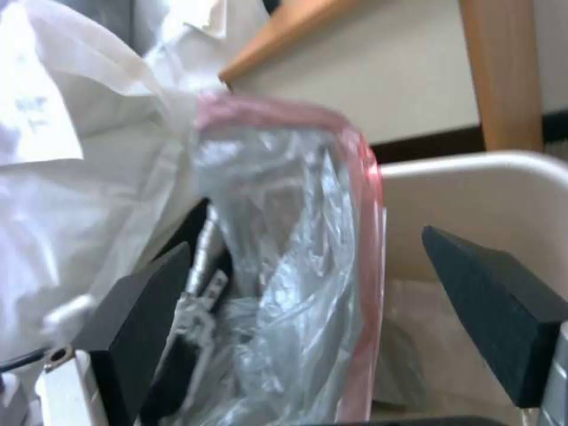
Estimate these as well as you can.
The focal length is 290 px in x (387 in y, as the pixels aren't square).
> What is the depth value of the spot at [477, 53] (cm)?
About 29.4 cm.
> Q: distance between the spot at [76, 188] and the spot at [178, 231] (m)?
About 0.156 m.
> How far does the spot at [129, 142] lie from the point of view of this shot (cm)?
About 42.6 cm.
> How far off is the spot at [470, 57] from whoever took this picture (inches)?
About 11.7 in.
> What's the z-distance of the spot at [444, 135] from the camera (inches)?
About 14.4 in.
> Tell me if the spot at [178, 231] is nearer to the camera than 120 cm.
Yes.
